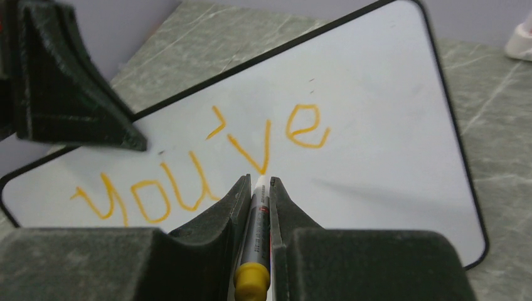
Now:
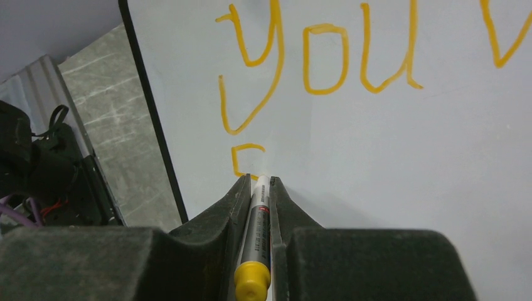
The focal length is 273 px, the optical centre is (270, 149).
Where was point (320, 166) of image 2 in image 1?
hidden
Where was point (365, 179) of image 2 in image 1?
hidden
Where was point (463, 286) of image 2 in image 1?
on the gripper
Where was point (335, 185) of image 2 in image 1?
hidden
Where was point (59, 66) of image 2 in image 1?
out of view
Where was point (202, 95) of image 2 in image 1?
hidden
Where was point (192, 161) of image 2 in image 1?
hidden
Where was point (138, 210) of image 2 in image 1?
out of view
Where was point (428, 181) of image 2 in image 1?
hidden
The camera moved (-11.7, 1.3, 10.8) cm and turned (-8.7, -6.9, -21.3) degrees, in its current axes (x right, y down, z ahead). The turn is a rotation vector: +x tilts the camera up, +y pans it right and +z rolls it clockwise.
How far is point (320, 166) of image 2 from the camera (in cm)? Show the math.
Same point in image 1: hidden, so can't triangulate
Depth by eye ≈ 19.1 cm
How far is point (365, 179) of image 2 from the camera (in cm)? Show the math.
Same point in image 1: hidden, so can't triangulate
Depth by eye ≈ 19.0 cm
